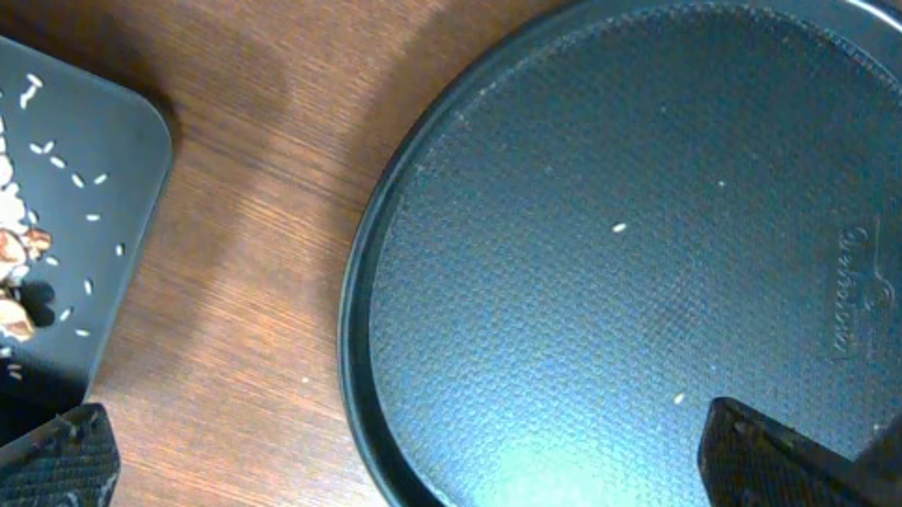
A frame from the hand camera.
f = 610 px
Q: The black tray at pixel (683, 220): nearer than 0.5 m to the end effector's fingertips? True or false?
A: true
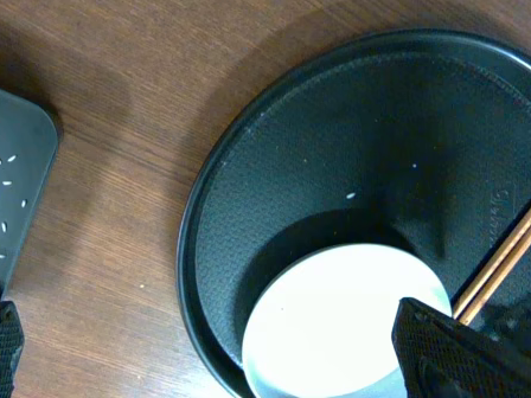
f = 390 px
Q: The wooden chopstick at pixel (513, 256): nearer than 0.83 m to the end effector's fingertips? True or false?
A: true
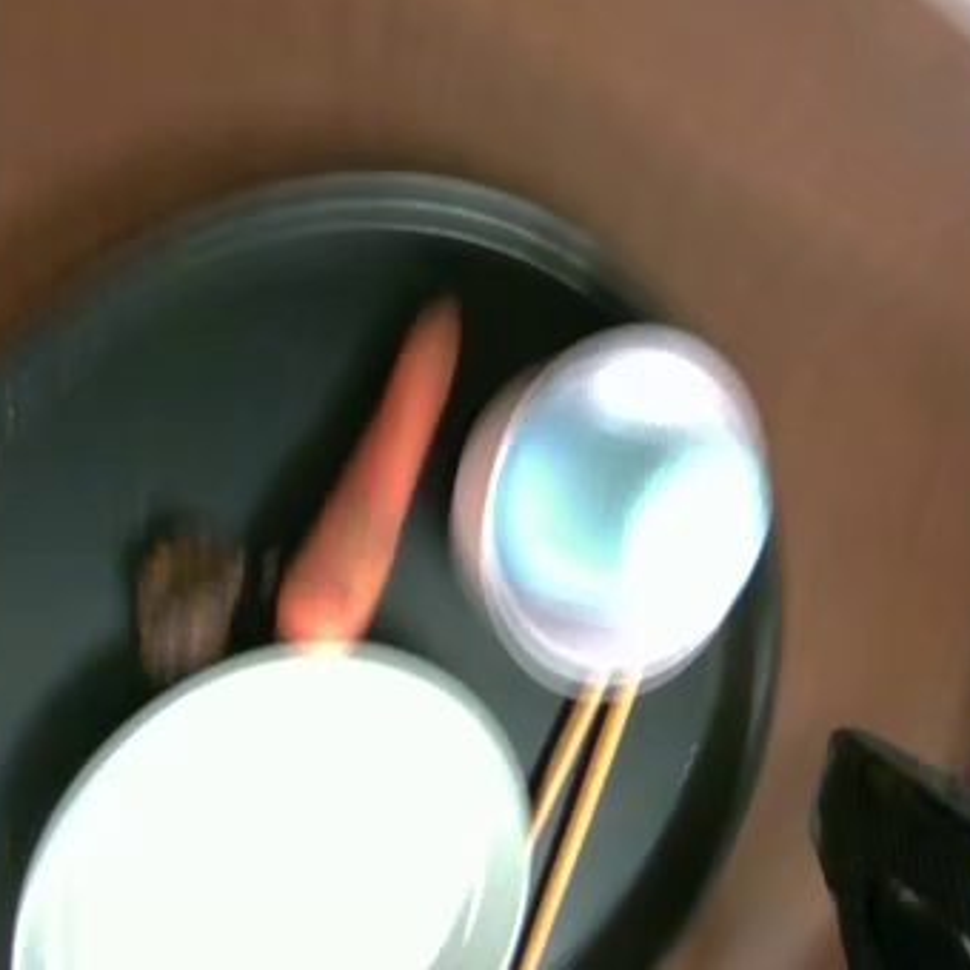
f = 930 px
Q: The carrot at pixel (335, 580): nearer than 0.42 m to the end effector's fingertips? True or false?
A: true
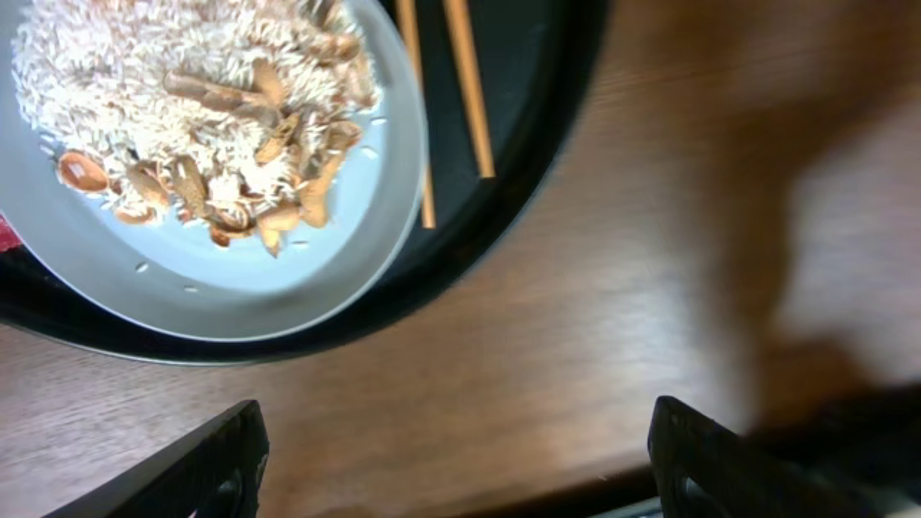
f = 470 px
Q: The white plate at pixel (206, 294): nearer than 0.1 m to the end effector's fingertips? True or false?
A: false
